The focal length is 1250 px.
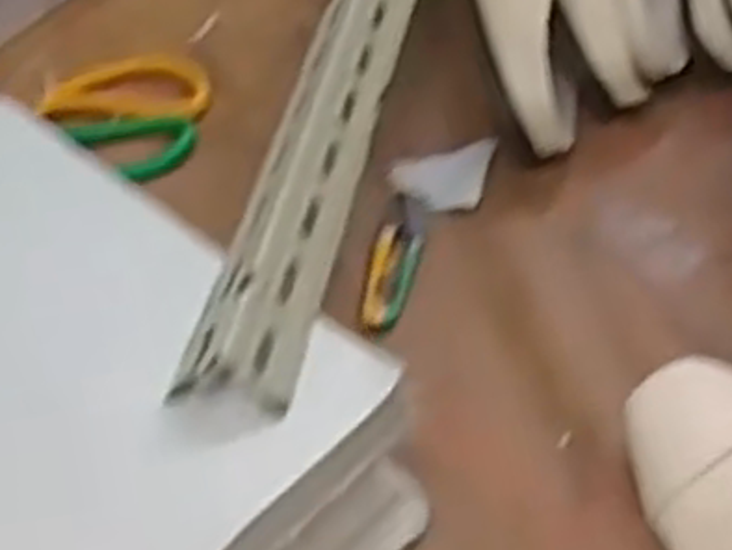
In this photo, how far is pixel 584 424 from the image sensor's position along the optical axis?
56.1 centimetres

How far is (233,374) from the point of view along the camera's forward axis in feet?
1.484

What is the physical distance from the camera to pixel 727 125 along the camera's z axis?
65.9 centimetres

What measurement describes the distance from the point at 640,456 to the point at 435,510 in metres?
0.090

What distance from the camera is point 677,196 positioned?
25.22 inches

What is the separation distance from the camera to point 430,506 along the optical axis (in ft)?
1.768

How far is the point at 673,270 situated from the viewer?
61.3 centimetres

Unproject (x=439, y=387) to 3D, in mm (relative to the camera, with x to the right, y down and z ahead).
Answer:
(35, 53, 585)

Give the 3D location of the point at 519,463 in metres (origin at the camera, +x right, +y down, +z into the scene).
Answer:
(0.068, 0.084, 0.552)

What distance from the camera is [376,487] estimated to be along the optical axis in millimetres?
524

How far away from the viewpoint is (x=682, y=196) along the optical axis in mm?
640

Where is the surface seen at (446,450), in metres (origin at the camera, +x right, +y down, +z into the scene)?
(0.037, 0.079, 0.560)

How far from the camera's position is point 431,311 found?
0.617 m
